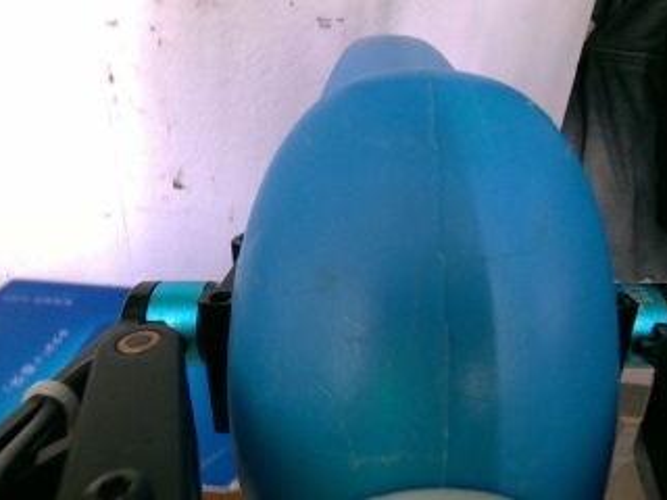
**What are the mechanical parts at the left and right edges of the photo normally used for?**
They are normally used for gripping and holding objects.

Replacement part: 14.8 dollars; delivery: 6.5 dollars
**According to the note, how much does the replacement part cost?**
The replacement part costs 14.8 dollars.

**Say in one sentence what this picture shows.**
The picture shows a close-up of a smooth, rounded blue object between the black and teal parts of a gripper, in front of a marked pale wall.

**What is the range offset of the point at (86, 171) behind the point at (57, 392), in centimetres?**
~23.6 cm

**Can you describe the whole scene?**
A large, rounded blue object with a seam down its middle fills the centre of the view, between black gripper parts with shiny teal cylinders. Behind it is a pale wall with dark marks, with dark fabric at the upper right. A flat blue item with pale lettering lies on the left.

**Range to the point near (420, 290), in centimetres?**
~6.3 cm

